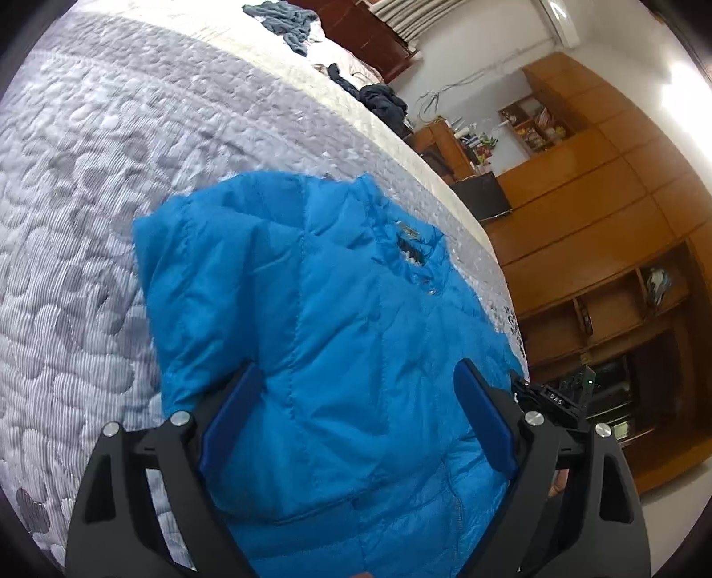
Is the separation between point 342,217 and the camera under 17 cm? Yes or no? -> No.
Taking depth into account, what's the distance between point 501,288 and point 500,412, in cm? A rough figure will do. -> Around 70 cm, point to point.
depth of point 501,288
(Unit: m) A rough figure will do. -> I'd say 0.68 m.
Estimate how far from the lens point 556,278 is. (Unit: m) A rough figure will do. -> Estimated at 1.36 m.
